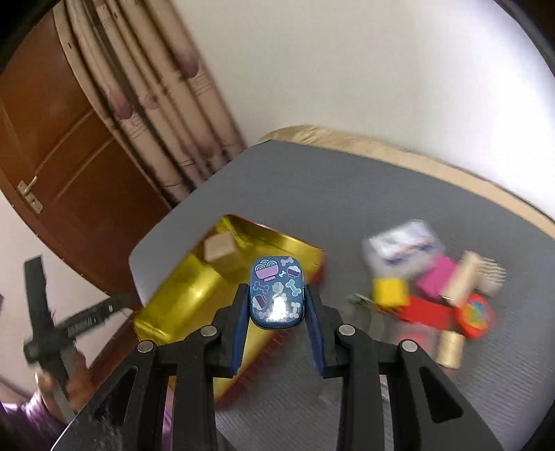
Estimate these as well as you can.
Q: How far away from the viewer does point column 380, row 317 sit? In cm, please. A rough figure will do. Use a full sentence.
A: Seen from the camera, point column 380, row 317 lies at a depth of 21 centimeters.
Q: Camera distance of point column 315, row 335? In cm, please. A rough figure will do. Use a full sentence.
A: In camera coordinates, point column 315, row 335 has a depth of 8 centimeters.
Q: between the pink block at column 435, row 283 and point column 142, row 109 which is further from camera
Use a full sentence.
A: Measured from the camera, the farther of the pink block at column 435, row 283 and point column 142, row 109 is point column 142, row 109.
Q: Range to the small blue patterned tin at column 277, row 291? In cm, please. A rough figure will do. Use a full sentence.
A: The small blue patterned tin at column 277, row 291 sits 11 centimeters from the camera.
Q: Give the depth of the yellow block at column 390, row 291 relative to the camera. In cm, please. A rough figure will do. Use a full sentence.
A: From where the picture was taken, the yellow block at column 390, row 291 is about 19 centimeters away.
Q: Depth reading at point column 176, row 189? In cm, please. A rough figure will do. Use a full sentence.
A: Measured from the camera, point column 176, row 189 is 80 centimeters away.
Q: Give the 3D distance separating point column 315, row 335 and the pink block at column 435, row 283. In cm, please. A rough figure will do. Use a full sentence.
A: A straight line from point column 315, row 335 to the pink block at column 435, row 283 would be 20 centimeters long.
